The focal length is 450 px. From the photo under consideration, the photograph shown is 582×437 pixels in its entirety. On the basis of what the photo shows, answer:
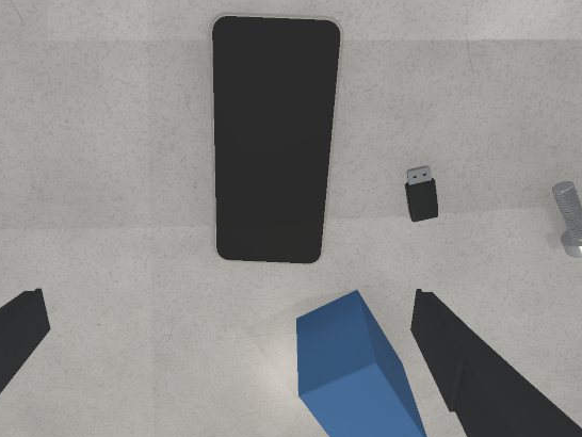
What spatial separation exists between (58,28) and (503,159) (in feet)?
0.906

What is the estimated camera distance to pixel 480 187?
0.972 feet

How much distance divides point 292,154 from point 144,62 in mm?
101

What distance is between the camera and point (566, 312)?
33.5 centimetres

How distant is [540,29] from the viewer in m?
0.260

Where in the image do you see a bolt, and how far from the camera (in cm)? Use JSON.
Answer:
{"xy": [576, 224], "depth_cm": 28.9}

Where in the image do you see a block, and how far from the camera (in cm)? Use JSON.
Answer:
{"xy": [357, 385], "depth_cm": 26.0}

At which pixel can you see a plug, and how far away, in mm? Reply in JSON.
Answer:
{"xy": [421, 194], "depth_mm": 289}

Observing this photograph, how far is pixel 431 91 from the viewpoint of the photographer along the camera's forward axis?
0.895 ft

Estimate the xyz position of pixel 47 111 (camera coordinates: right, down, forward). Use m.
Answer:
(-0.149, -0.065, 0.275)

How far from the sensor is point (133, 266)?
0.318m

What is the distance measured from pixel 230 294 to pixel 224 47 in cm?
16.7

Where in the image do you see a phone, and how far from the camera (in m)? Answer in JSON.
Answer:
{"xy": [273, 133], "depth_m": 0.273}

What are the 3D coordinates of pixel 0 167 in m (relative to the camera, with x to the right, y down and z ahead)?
(-0.188, -0.033, 0.288)

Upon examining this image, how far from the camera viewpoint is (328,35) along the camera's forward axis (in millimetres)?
253

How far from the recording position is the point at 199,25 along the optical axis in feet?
0.844

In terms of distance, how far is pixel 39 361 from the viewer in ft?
1.151
